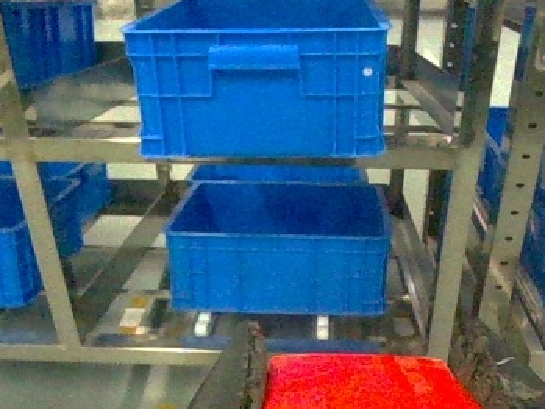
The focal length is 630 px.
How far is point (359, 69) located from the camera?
0.744 metres

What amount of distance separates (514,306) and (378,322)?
12.02 inches

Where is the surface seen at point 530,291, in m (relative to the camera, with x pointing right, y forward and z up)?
(0.475, 1.134, -0.162)

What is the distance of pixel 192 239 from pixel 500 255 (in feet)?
1.769

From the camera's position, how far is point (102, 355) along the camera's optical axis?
1.139m

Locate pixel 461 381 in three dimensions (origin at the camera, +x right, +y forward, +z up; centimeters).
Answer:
(2.6, 8.4, -2.4)

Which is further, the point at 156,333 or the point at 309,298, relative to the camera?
the point at 156,333

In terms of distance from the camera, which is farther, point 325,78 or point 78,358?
point 78,358

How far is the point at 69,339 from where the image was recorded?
3.705 feet

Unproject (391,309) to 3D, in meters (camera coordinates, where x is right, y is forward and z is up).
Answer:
(0.249, 1.312, -0.224)

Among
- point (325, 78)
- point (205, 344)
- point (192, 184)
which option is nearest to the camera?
point (325, 78)

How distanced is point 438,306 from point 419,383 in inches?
38.31

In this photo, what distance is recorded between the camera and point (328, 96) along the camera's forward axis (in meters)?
0.759

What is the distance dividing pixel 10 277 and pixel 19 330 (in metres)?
0.153

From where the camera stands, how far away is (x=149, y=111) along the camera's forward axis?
2.609ft

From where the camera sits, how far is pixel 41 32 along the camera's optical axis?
4.201ft

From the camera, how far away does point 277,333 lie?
1.218 meters

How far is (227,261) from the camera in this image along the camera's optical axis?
117.2cm

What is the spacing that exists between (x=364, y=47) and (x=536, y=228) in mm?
578

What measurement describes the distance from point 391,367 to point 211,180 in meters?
1.387

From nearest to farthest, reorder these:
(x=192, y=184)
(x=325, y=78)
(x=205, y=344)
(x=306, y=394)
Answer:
(x=306, y=394) → (x=325, y=78) → (x=205, y=344) → (x=192, y=184)

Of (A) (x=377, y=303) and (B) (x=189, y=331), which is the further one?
(B) (x=189, y=331)

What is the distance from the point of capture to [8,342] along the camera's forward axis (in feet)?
3.814
